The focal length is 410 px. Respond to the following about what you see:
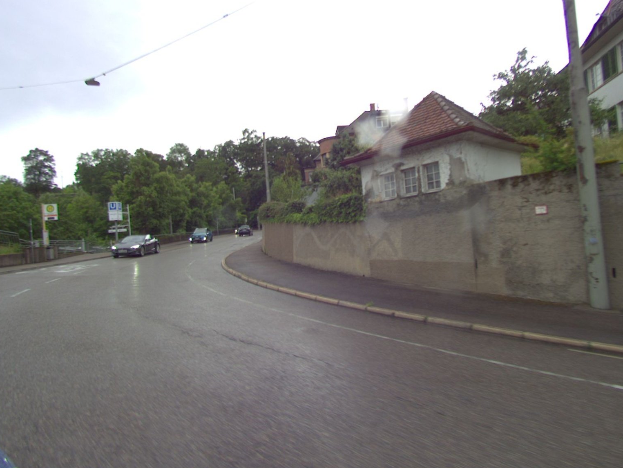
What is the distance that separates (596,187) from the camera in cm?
880

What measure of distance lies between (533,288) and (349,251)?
5.89 m

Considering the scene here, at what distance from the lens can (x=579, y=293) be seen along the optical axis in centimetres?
926

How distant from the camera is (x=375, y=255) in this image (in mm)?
13066

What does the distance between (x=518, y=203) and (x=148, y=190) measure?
127ft

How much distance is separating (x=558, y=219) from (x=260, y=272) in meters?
9.84

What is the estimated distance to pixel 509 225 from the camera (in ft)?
33.7

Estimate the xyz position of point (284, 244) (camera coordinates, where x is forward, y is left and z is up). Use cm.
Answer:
(1843, 122, -49)

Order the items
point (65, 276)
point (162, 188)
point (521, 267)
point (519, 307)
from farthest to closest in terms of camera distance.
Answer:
point (162, 188) → point (65, 276) → point (521, 267) → point (519, 307)

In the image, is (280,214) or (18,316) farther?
(280,214)

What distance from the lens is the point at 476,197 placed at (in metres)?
10.8

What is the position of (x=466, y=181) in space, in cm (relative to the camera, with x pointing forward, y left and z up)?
(1077, -405, 133)

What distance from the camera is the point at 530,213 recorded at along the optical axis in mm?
9919

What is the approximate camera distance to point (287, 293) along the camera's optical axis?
11.7 metres

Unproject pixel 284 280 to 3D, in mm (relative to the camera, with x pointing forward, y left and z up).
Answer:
(13434, 879, -1490)

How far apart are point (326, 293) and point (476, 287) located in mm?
3857

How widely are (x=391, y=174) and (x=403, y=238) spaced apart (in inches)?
78.4

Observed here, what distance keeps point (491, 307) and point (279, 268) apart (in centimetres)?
931

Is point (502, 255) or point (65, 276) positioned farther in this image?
point (65, 276)

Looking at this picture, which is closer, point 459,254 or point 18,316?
point 18,316

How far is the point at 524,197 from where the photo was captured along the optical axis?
9993 mm

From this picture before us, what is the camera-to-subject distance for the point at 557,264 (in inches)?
377

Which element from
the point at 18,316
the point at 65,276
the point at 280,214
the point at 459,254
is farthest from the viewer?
the point at 280,214
